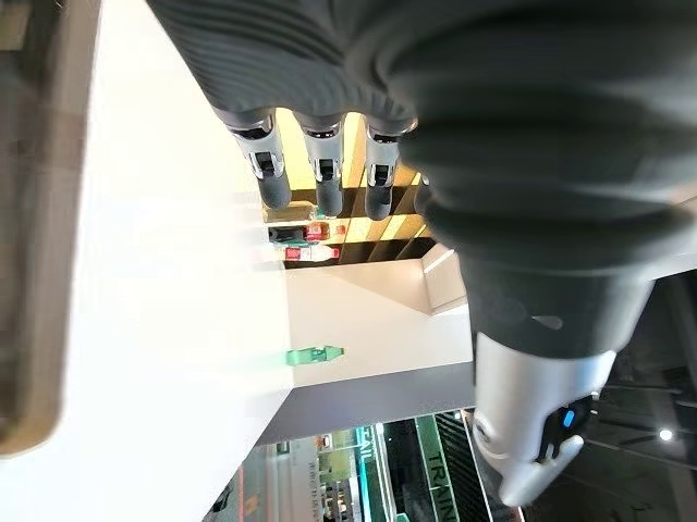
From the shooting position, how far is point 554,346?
0.07 meters

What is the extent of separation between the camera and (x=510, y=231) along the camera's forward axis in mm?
61

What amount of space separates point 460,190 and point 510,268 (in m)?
0.02

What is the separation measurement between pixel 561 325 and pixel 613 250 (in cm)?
1.7

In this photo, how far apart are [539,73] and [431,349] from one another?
1.12 metres

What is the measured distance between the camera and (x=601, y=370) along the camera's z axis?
72 millimetres

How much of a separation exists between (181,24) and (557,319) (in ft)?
0.31

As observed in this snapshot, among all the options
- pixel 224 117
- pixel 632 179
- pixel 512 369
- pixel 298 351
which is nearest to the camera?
pixel 632 179

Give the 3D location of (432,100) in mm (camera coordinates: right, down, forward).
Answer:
(13, -30, 57)

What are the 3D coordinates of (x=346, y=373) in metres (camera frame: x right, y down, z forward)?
(-0.028, 0.288, 1.050)

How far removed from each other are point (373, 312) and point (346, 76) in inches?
41.69

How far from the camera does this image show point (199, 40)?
0.07 metres

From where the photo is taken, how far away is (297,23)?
0.209ft

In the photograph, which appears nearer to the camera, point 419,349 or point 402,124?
point 402,124

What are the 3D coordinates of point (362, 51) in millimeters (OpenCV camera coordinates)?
(1, -41, 61)

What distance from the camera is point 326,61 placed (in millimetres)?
73

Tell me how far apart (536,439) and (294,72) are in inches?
4.06

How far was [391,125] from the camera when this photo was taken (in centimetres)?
11.8

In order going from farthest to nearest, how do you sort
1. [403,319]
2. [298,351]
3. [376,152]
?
[403,319]
[298,351]
[376,152]

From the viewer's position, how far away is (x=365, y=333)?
3.608 ft

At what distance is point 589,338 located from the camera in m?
0.07
